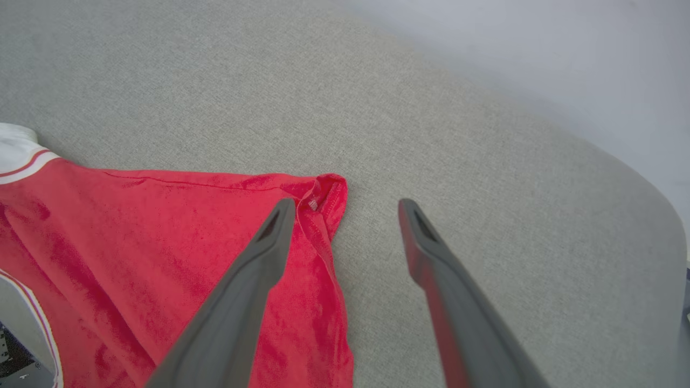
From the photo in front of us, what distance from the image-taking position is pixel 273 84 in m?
0.295

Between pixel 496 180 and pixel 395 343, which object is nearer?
pixel 395 343

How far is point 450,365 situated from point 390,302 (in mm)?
181

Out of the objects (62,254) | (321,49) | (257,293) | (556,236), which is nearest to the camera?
(257,293)

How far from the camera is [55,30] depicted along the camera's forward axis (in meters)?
0.306

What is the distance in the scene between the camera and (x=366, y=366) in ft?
0.718

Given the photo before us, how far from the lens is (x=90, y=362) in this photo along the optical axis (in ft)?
0.646

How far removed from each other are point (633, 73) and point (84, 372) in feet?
2.396

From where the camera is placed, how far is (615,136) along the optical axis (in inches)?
17.82

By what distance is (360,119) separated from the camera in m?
0.289

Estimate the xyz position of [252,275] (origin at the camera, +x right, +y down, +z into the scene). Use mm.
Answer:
(-26, 24, 76)

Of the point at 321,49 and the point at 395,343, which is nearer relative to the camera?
the point at 395,343

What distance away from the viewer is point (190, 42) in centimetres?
30.9

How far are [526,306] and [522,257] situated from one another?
0.046 metres

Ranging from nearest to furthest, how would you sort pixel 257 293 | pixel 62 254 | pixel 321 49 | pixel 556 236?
pixel 257 293, pixel 62 254, pixel 556 236, pixel 321 49

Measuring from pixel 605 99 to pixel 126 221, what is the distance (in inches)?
26.75

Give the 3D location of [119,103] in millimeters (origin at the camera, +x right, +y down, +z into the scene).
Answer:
(-240, -93, 275)

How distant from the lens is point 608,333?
9.49 inches

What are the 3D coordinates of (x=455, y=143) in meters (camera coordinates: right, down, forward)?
(0.123, -0.053, 0.291)

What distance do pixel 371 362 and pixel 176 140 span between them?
0.278 metres

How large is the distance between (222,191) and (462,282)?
0.760 feet

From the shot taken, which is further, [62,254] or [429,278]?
[62,254]

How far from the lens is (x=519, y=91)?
0.488 metres
